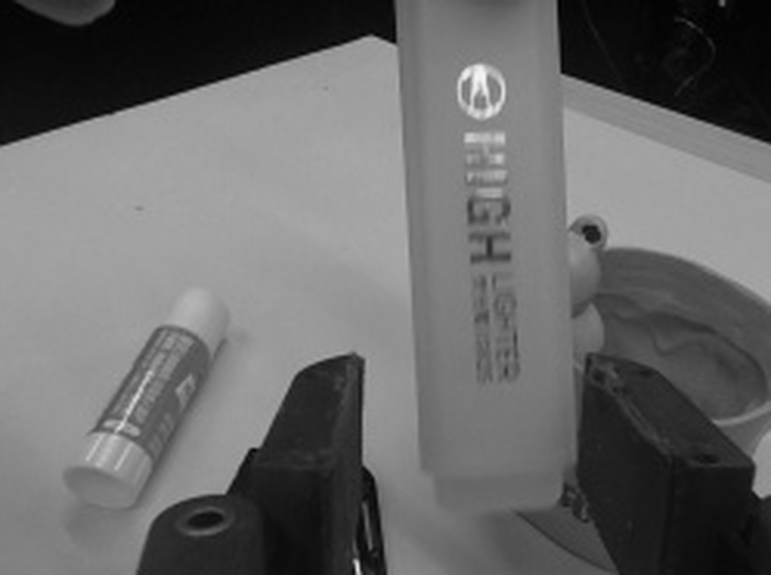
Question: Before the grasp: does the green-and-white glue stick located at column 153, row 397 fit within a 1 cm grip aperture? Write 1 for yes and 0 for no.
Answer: 0

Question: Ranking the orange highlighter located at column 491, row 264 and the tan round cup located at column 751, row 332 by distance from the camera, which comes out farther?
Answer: the tan round cup

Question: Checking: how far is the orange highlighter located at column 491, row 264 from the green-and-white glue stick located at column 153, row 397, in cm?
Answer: approx. 17.8 cm

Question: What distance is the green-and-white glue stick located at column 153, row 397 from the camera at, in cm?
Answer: approx. 24.2 cm

